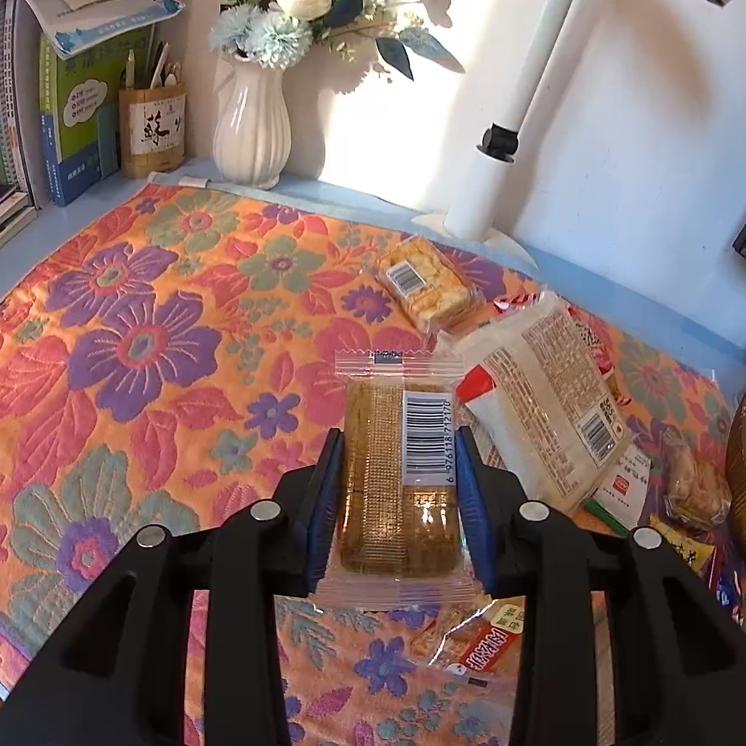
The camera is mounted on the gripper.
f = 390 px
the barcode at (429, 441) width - 1.5 cm
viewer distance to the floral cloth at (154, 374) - 21.8 cm
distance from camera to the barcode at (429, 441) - 11.3 cm
